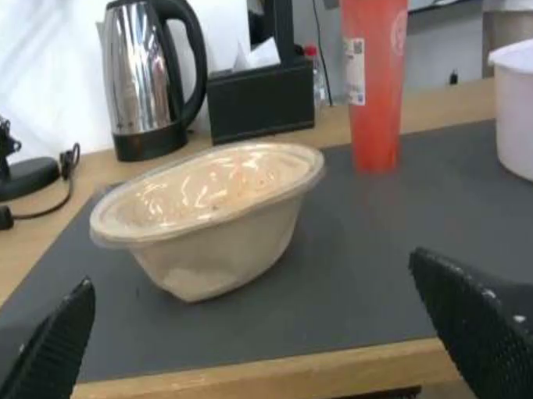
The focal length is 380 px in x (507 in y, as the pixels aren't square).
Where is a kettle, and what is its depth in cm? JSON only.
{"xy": [152, 114], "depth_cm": 71.4}
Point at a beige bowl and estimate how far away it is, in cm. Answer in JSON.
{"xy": [207, 239], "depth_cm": 25.2}
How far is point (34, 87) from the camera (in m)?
0.86
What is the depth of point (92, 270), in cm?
38.0
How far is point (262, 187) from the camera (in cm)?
38.0
